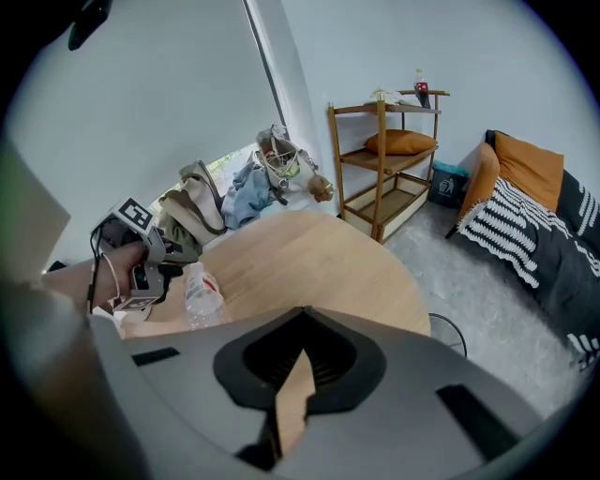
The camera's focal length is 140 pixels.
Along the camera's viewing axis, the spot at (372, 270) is 22cm out.
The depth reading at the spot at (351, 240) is 27cm.
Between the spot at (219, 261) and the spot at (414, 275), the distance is 82cm.
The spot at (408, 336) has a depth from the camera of 6cm.
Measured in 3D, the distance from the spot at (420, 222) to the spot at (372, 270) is 90cm.
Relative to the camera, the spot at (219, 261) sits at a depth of 32cm.
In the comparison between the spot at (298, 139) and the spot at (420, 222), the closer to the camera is the spot at (298, 139).
